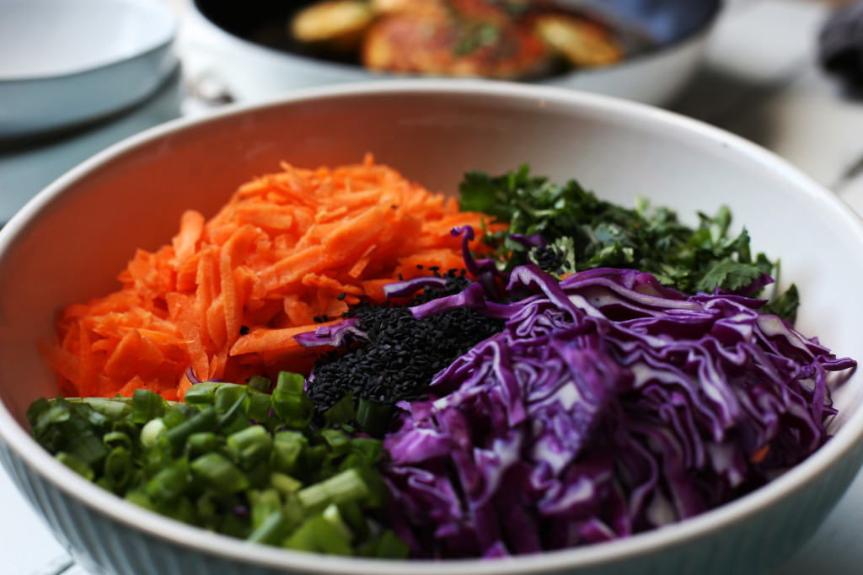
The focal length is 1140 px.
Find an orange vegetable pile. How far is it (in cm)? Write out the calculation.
Location: (254, 280)
Edge pixels: (58, 370), (452, 198)
Apparent size = √((452 − 58)² + (370 − 198)²) = 430 px
Real size ≈ 14.7 cm
Depth = focal length × real size / apparent size = 1140 × 14.7 / 430 = 39.0 cm
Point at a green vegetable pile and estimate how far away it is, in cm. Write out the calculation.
Location: (232, 463)
Edge pixels: (28, 417), (385, 497)
Apparent size = √((385 − 28)² + (497 − 417)²) = 366 px
Real size ≈ 10.1 cm
Depth = focal length × real size / apparent size = 1140 × 10.1 / 366 = 31.5 cm
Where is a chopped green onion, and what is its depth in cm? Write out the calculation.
Location: (334, 492)
Edge pixels: (300, 501), (365, 481)
Apparent size = √((365 − 300)² + (501 − 481)²) = 68 px
Real size ≈ 1.8 cm
Depth = focal length × real size / apparent size = 1140 × 1.8 / 68 = 30.2 cm
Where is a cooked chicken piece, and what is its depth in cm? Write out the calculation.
Location: (454, 48)
Edge pixels: (364, 41), (549, 55)
Apparent size = √((549 − 364)² + (55 − 41)²) = 186 px
Real size ≈ 9.6 cm
Depth = focal length × real size / apparent size = 1140 × 9.6 / 186 = 58.8 cm
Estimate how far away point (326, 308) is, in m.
0.386
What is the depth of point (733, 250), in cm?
40.8
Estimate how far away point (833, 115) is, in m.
0.600
